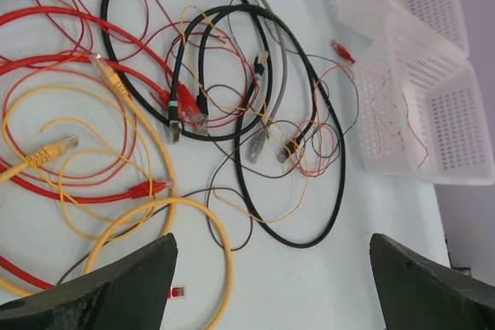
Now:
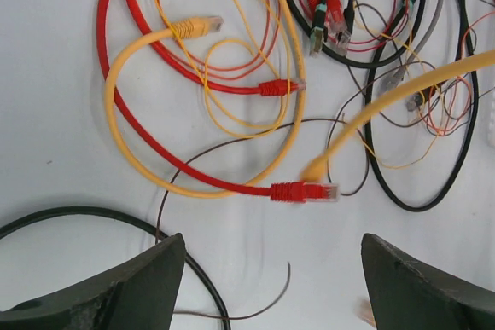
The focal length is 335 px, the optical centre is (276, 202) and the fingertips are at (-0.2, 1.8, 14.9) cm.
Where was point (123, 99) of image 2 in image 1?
out of view
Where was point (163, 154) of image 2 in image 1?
[32, 282]
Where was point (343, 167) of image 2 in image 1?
[228, 227]
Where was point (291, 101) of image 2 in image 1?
[163, 192]
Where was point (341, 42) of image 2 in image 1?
[200, 124]
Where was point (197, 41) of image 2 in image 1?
[56, 162]
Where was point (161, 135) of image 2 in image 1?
[32, 266]
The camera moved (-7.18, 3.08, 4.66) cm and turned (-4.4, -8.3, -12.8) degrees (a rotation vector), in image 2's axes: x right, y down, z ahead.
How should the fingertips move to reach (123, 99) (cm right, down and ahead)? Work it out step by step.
In image 1: out of view, so can't triangulate
Estimated depth ≈ 23.9 cm
Right of the camera = (x − centre x) × depth / focal length = (123 − 276) × 23.9 / 335 = -10.9 cm
Down from the camera = (y − centre y) × depth / focal length = (99 − 202) × 23.9 / 335 = -7.3 cm
Offset = (right, down, depth) − fingertips = (-10.9, -7.3, 23.9) − (-0.2, 1.8, 14.9) = (-10.7, -9.1, 9.0) cm
Between the fingers? no
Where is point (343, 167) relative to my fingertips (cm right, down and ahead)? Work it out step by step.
In image 1: (228, 227)
Lens distortion: small
Without the rotation = (228, 227) rotated by (4.4, 8.3, 12.8) degrees = (275, 196)
Shift in x = 275 − 343 = -68 px
Pixels from centre = 275 − 276 = -1 px
Depth = (focal length × move right − pixels from centre × move ahead) / shift = (335 × (-7.18) − (-1) × 4.66) / (-68) = (-2405.3 − (-4.66)) / (-68) = -2400.64 / (-68) = 35.3 cm
Right of the camera = (x − centre x) × depth / focal length = (343 − 276) × 35.3 / 335 = 7.1 cm
Down from the camera = (y − centre y) × depth / focal length = (167 − 202) × 35.3 / 335 = -3.7 cm
Offset = (right, down, depth) − fingertips = (7.1, -3.7, 35.3) − (-0.2, 1.8, 14.9) = (7.3, -5.5, 20.4) cm
Between the fingers? no
